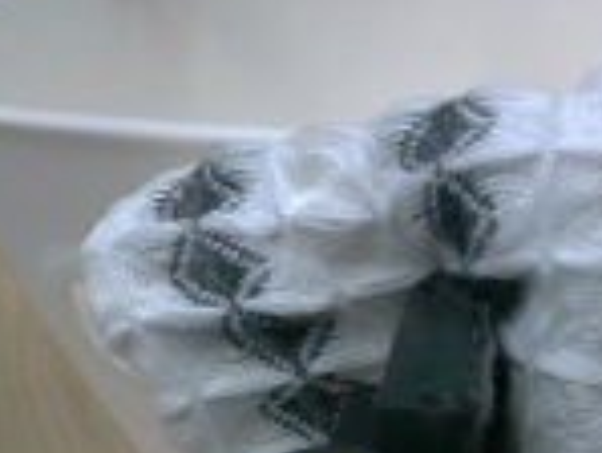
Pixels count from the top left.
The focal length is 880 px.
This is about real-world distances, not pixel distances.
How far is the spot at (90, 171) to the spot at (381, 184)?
8.7 centimeters
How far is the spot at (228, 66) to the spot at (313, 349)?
19.0 centimeters
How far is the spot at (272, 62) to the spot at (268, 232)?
19.6 centimeters
